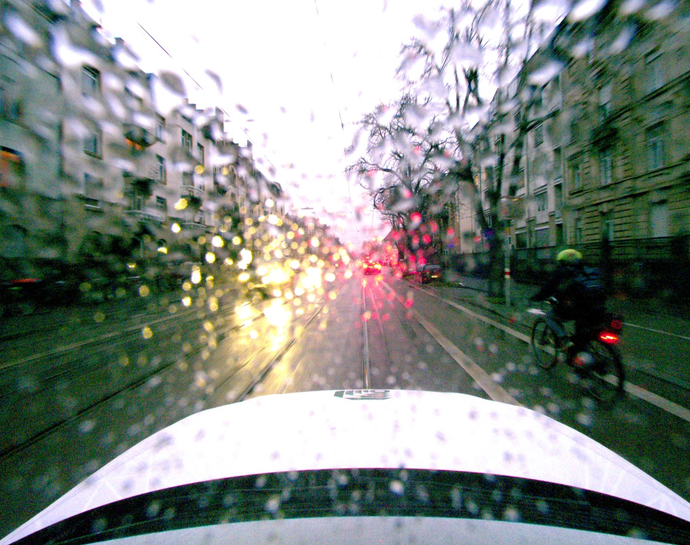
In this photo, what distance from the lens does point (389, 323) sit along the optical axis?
27.7ft

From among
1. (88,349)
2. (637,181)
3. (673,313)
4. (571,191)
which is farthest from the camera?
(571,191)

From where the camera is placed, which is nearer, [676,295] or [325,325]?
[325,325]

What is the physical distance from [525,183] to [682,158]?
51.9 ft

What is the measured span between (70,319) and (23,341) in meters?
3.04

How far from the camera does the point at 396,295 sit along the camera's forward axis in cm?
1519

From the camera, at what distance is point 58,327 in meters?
9.73

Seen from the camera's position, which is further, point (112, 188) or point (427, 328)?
point (112, 188)

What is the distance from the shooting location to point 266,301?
1431 cm

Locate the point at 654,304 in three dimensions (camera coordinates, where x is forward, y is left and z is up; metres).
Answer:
(9.60, -8.92, -0.91)

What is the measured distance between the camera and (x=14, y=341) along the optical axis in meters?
8.24

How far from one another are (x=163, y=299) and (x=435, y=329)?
43.1 ft

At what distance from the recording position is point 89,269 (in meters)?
14.6

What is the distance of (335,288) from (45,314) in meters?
12.5

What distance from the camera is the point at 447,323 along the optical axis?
27.9 ft

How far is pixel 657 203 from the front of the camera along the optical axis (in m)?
16.8

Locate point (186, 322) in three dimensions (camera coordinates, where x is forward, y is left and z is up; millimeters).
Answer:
(9737, 4358, -1336)

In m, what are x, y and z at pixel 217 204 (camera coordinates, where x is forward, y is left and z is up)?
(41.04, 15.04, 8.03)

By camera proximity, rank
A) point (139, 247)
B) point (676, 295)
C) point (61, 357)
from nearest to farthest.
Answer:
point (61, 357), point (676, 295), point (139, 247)

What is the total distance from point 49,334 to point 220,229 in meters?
35.7

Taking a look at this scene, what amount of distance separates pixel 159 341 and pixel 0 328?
18.5ft

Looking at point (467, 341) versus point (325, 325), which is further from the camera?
point (325, 325)

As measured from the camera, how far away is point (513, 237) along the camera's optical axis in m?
33.1
